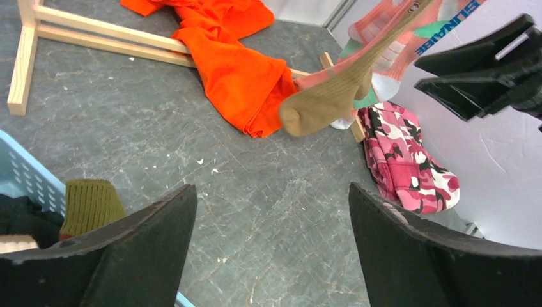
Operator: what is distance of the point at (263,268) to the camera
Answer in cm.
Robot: Roughly 37.3 cm.
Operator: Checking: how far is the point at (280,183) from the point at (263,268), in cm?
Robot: ~14.2 cm
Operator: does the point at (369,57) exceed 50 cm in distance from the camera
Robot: No.
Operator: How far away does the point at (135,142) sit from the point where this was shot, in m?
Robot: Its depth is about 0.370 m.
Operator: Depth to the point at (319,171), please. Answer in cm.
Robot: Maybe 52.7 cm.
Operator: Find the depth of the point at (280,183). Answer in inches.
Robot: I'd say 18.2 in.
